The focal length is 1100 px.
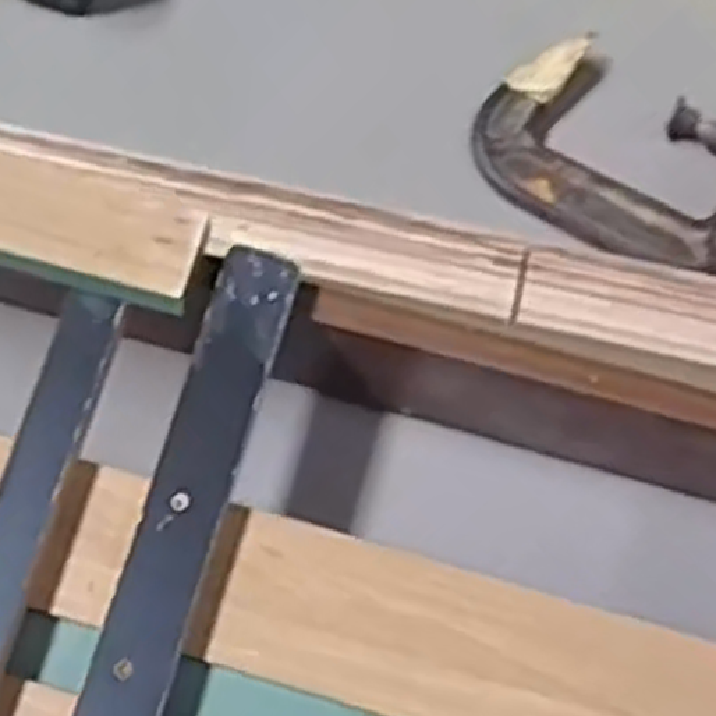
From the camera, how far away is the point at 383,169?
3.081 feet

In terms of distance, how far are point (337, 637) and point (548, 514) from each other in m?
0.165

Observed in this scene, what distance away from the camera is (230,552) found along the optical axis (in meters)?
0.482

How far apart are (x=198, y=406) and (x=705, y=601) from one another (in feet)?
0.929

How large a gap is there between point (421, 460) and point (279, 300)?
133 mm

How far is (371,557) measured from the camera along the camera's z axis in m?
0.489

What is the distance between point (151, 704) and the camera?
0.445 meters

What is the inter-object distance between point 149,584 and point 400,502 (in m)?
0.180

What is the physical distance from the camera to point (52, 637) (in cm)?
45.9

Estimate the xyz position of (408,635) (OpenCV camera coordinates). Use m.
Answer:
(0.022, 0.122, 0.478)

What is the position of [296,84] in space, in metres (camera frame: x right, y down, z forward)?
(-0.053, -0.207, 0.919)

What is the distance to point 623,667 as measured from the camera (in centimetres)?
48.0

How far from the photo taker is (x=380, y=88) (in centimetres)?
89.9

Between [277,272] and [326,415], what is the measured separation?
0.353 ft

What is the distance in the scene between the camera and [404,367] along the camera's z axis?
553 mm

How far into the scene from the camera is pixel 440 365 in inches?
21.53

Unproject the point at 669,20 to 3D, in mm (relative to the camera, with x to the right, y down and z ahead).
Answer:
(179, -194, 753)
